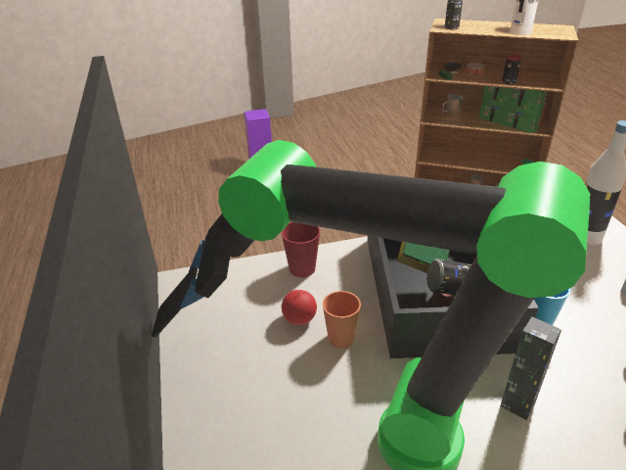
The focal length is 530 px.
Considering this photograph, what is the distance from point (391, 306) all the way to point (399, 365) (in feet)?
0.396

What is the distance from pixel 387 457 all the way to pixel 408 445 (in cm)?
5.9

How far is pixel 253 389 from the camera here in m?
0.975

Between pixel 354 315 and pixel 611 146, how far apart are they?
0.701 m

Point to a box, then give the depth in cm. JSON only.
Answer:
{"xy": [529, 366], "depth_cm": 84.8}

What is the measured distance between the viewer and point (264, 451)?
87.4 cm

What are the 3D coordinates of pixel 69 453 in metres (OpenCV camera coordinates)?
(-0.189, 0.170, 0.416)

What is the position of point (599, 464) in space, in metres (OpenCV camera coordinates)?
(0.452, 0.363, 0.844)

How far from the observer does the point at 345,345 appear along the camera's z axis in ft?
3.429

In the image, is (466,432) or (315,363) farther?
(315,363)

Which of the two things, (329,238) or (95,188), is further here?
(329,238)

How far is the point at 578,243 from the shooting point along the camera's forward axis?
509 mm

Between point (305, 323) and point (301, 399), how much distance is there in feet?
0.566

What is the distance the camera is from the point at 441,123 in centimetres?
257.5

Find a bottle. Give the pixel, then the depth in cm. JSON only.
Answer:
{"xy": [605, 185], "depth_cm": 120.3}

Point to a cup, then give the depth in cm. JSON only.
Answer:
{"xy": [341, 325], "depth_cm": 100.1}

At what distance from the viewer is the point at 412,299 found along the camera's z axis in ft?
3.787

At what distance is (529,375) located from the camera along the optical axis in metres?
0.857

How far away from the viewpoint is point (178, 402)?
955mm

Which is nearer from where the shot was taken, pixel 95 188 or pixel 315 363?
pixel 95 188
